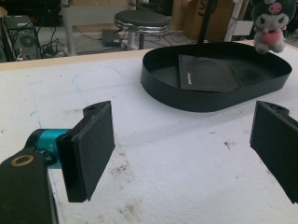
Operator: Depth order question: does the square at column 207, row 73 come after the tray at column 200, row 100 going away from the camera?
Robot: Yes.
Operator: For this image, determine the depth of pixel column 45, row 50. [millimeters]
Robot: 1780 mm from the camera.
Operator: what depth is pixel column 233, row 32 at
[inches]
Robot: The depth is 82.6 in.
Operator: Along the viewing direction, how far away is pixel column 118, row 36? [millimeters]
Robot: The depth is 2212 mm.
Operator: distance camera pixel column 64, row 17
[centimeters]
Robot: About 159.6 cm.
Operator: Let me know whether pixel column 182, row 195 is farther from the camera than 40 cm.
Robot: No.
